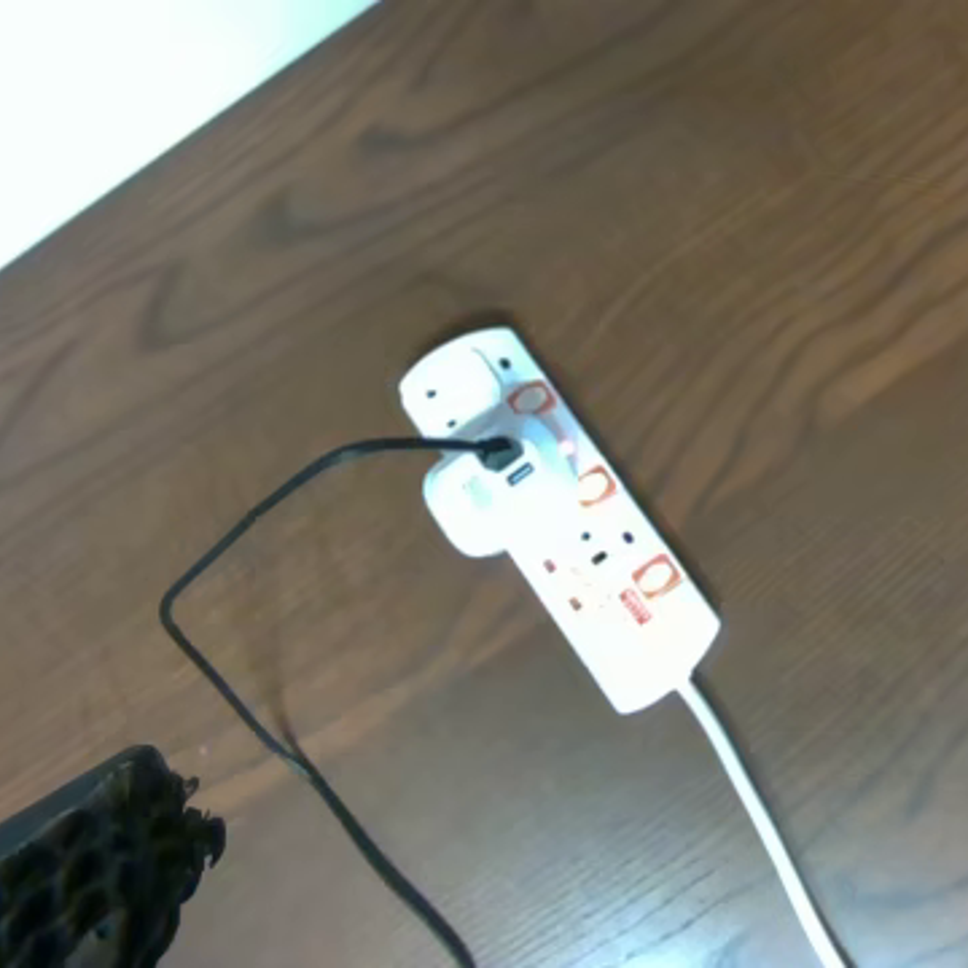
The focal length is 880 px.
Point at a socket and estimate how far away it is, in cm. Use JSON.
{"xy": [541, 509], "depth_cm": 41.4}
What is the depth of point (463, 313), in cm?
48.7
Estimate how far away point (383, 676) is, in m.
0.464
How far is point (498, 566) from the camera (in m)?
0.466
